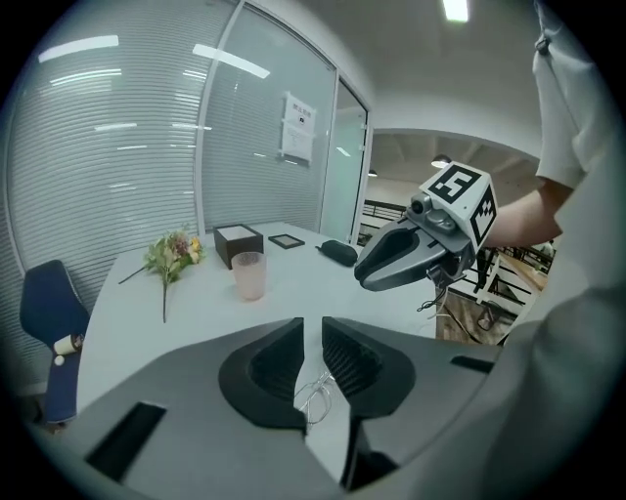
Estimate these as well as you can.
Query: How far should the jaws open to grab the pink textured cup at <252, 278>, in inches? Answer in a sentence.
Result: The true width of the pink textured cup at <252, 278> is 2.5in.
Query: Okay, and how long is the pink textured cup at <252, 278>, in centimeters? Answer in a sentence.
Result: The span of the pink textured cup at <252, 278> along its longest direction is 11.2cm.
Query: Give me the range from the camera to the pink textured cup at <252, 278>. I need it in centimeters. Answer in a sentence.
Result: The pink textured cup at <252, 278> has a depth from the camera of 29.6cm.
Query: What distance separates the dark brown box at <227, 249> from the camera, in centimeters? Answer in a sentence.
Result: From the lens, the dark brown box at <227, 249> is about 40.3cm away.
